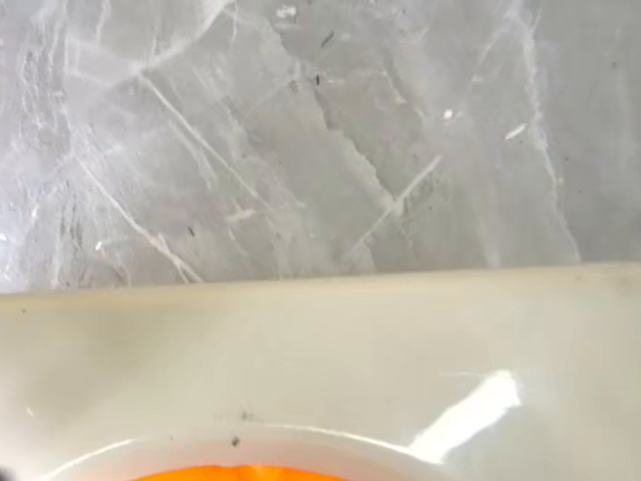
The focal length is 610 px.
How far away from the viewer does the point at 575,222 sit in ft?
0.804

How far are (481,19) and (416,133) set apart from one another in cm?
4.7

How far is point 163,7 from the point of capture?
0.240 metres

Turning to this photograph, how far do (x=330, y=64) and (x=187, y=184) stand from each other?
0.067 m

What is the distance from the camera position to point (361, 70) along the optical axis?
0.246m

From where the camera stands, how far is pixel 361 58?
0.811ft

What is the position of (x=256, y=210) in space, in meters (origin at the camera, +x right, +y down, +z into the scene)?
(-0.025, -0.010, 0.227)

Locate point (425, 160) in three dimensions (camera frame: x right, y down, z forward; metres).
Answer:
(0.033, -0.025, 0.242)

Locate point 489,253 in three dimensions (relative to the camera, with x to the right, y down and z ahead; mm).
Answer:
(53, 6, 237)

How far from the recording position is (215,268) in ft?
0.719

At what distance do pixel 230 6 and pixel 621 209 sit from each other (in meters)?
0.152

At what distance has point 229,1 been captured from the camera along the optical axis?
245 mm

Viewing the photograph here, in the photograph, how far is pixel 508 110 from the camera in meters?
0.251

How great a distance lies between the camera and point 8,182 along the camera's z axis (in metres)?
0.212

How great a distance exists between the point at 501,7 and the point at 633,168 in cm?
7.0

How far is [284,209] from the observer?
0.229 meters

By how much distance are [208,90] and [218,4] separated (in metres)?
0.033
